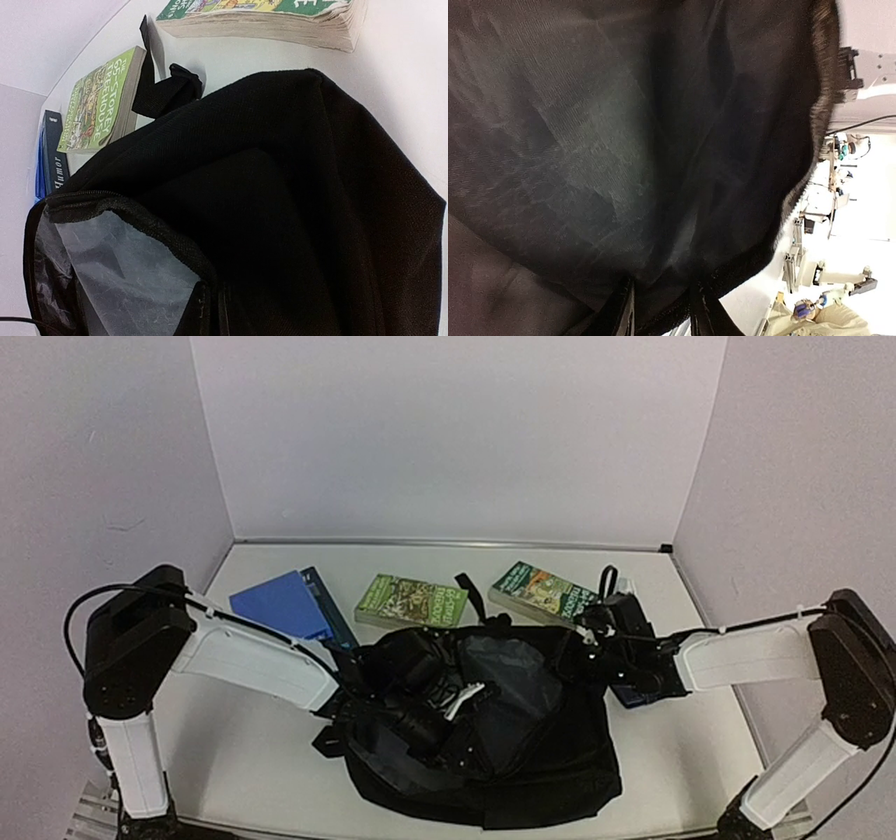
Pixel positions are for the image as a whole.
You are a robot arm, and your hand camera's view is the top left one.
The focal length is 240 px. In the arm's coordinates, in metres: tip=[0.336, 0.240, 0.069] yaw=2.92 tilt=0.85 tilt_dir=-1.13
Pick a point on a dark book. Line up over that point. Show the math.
Dark book: at (53, 157)
Spot straight below the gripper: (254, 274)
Error right in the picture ≈ -0.391 m
Error up in the picture ≈ 0.118 m
Picture right, in the arm's axes = (cos(yaw), sin(yaw)) = (cos(2.92), sin(2.92)) = (-0.976, 0.220)
Picture up, in the arm's axes = (-sin(yaw), cos(yaw)) = (-0.220, -0.976)
Move = error right * picture right + error up * picture up = -0.391 * (-0.976, 0.220) + 0.118 * (-0.220, -0.976) = (0.356, -0.201) m
Goal = tip + move = (0.336, 0.240) + (0.356, -0.201) = (0.692, 0.039) m
Length of the move = sqrt(0.356^2 + (-0.201)^2) = 0.409 m
Lined up before moving (within 0.02 m)? 0.409 >= 0.02, so no
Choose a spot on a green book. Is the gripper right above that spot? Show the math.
Green book: at (98, 101)
Spot straight below the gripper: (254, 274)
Error right in the picture ≈ -0.223 m
Error up in the picture ≈ 0.169 m
Picture right, in the arm's axes = (cos(yaw), sin(yaw)) = (cos(2.92), sin(2.92)) = (-0.976, 0.220)
Picture up, in the arm's axes = (-sin(yaw), cos(yaw)) = (-0.220, -0.976)
Move = error right * picture right + error up * picture up = -0.223 * (-0.976, 0.220) + 0.169 * (-0.220, -0.976) = (0.180, -0.214) m
Goal = tip + move = (0.336, 0.240) + (0.180, -0.214) = (0.516, 0.026) m
Length of the move = sqrt(0.180^2 + (-0.214)^2) = 0.280 m
Lined up (within 0.02 m)? 0.280 >= 0.02, so no
